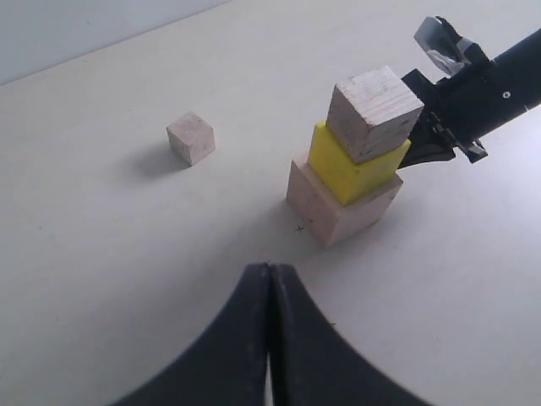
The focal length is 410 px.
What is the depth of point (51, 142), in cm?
50.9
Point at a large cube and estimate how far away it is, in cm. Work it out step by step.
Position in the image: (331, 222)
Edges: (286, 195), (381, 215)
Size in pixels = √((381 − 286)² + (215 − 195)²) = 97 px
Real size ≈ 10.5 cm
Depth = focal length × real size ÷ size in pixels = 410 × 10.5 ÷ 97 = 44.4 cm
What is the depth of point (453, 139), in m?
0.385
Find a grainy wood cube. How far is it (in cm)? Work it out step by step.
Position in the image: (190, 134)
Edges: (178, 119), (205, 156)
Size in pixels = √((205 − 178)² + (156 − 119)²) = 46 px
Real size ≈ 5.3 cm
Depth = focal length × real size ÷ size in pixels = 410 × 5.3 ÷ 46 = 47.2 cm
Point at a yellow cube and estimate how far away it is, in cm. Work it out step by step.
Position in the image: (350, 181)
Edges: (309, 157), (392, 176)
Size in pixels = √((392 − 309)² + (176 − 157)²) = 85 px
Real size ≈ 7.8 cm
Depth = focal length × real size ÷ size in pixels = 410 × 7.8 ÷ 85 = 37.6 cm
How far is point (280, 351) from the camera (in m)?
0.085
